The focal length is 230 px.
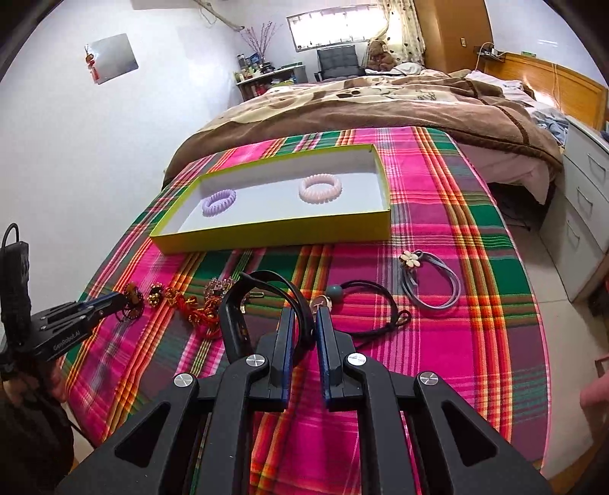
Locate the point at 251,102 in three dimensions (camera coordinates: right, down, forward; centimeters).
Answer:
(-29.5, -87.7, 111.3)

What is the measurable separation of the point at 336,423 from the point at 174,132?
205.2 centimetres

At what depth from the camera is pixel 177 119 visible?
1.490 meters

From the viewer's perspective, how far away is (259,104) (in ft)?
3.316

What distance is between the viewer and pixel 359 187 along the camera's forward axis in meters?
0.262

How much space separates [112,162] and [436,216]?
1686mm

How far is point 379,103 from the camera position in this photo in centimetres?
73.7

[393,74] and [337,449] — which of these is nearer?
[337,449]

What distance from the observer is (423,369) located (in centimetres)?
11.9

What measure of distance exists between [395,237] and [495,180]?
0.731m

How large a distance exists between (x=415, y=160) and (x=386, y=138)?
0.100 m

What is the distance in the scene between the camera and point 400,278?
17.0 cm

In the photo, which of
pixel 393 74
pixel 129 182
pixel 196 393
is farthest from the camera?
pixel 393 74

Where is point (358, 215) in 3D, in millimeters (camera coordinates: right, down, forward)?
(45, -32, 182)

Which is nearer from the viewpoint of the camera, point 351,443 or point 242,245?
point 351,443

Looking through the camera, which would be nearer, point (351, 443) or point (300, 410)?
point (351, 443)

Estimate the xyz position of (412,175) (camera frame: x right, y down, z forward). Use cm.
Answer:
(13.7, -10.0, 25.9)

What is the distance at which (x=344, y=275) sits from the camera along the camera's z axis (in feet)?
0.610

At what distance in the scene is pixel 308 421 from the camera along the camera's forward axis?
0.379 ft

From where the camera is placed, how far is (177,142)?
1.540m

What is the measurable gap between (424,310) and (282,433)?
0.125 m

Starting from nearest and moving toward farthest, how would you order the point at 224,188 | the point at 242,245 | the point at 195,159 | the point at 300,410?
the point at 300,410
the point at 242,245
the point at 224,188
the point at 195,159

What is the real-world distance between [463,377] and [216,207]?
325 millimetres
